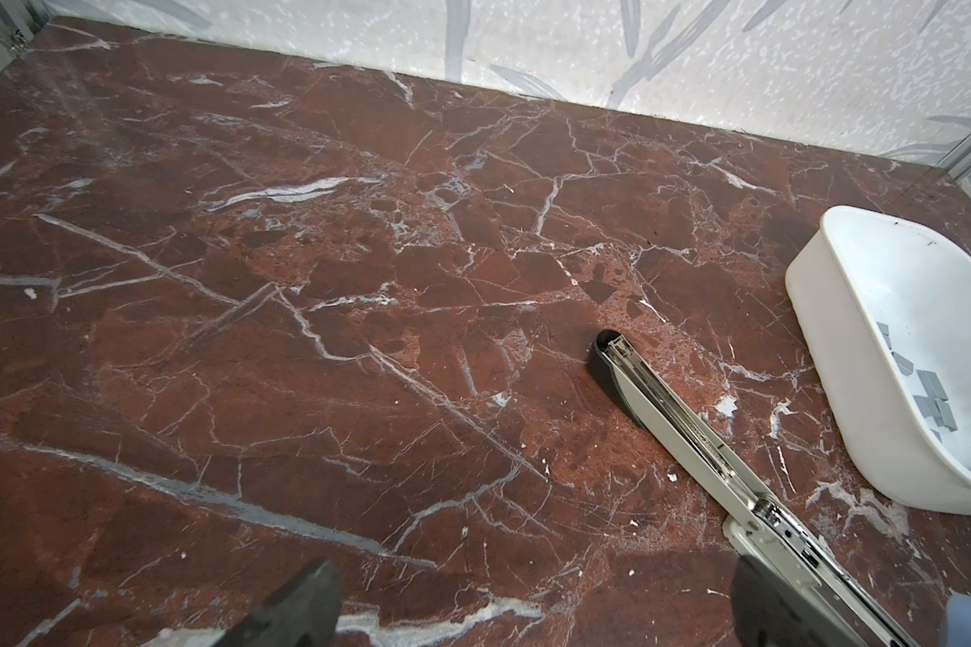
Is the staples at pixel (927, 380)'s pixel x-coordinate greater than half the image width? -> Yes.
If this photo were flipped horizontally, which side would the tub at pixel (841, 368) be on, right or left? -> Left.
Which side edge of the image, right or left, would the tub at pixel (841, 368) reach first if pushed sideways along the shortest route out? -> Right.
